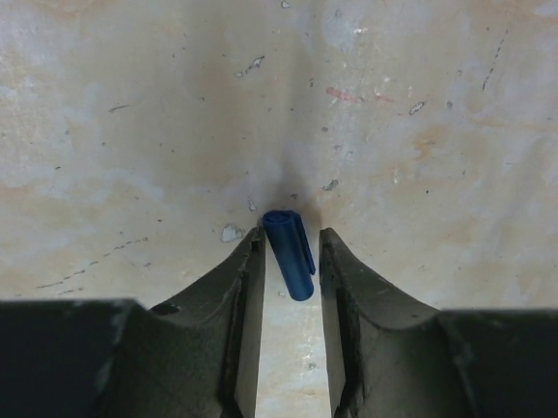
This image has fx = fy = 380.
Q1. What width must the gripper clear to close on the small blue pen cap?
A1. 1.4 cm

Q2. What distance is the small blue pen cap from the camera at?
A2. 13.9 cm

